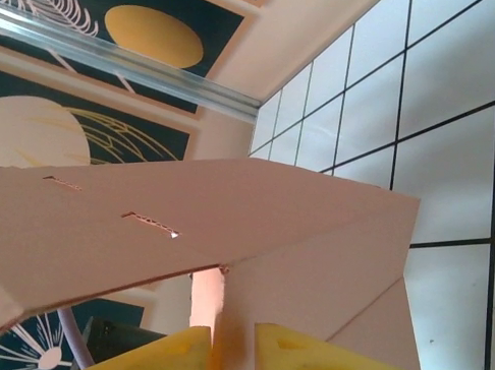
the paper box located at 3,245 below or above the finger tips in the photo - above
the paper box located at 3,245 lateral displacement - 0.045 m to the left
